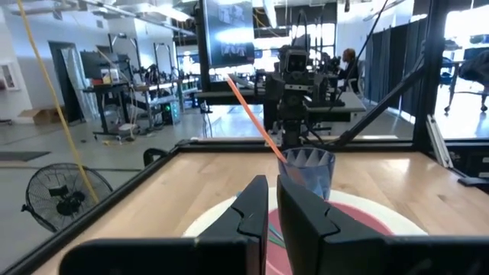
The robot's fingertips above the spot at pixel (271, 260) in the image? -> Yes.
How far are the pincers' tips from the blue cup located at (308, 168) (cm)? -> The blue cup located at (308, 168) is 25.6 cm away.
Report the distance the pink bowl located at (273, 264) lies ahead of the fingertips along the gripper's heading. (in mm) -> Approximately 85 mm.
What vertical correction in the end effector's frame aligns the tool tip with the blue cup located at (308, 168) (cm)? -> The gripper's vertical error to the blue cup located at (308, 168), expressed in its own frame, is 10.3 cm down.
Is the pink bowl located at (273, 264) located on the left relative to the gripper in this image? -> No
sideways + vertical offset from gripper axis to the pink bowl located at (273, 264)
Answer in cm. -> The alignment correction needed for the pink bowl located at (273, 264) in gripper coordinates is 1.6 cm to the right and 13.8 cm down.
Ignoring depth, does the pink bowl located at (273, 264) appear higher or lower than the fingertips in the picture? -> In the picture, the pink bowl located at (273, 264) appears lower than the fingertips.
